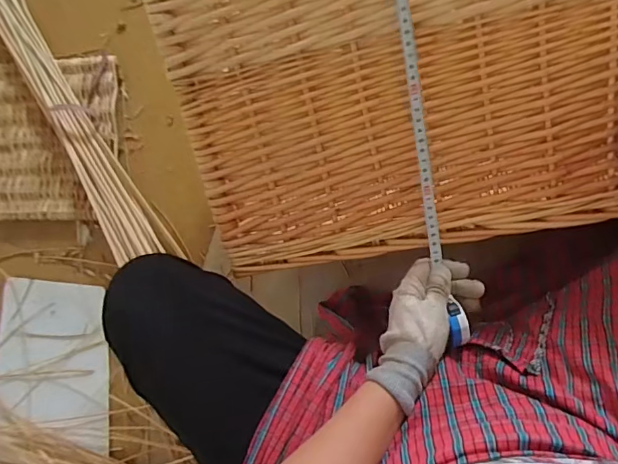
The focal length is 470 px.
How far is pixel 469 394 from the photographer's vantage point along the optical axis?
1.464ft

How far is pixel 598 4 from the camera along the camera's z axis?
0.425 metres

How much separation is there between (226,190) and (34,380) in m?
0.675

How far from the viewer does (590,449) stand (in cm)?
35.6

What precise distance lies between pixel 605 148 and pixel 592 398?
0.250m

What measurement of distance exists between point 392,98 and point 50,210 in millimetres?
748

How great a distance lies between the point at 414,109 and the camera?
1.520 ft

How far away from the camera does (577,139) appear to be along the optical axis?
1.542 ft

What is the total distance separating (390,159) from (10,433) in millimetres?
895

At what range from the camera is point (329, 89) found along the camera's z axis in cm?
48.5

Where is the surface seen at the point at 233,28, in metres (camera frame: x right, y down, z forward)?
(-0.071, -0.197, 0.481)

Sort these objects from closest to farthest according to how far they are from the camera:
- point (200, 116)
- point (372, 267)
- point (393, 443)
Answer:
1. point (393, 443)
2. point (200, 116)
3. point (372, 267)

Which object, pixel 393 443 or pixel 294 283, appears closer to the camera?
pixel 393 443

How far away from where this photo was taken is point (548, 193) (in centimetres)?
49.1

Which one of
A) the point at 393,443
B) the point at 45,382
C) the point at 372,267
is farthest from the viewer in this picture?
the point at 45,382

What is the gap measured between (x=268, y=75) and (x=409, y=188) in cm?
18.6

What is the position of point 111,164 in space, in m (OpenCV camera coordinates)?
(-0.367, -0.125, 0.940)

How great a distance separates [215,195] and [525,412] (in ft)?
1.263

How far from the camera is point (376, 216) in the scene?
53.0 centimetres

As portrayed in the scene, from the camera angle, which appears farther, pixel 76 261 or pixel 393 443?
pixel 76 261

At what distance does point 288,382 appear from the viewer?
474 mm

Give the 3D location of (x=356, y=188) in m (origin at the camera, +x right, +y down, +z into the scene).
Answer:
(0.054, -0.046, 0.522)

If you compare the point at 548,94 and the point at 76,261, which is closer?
the point at 548,94
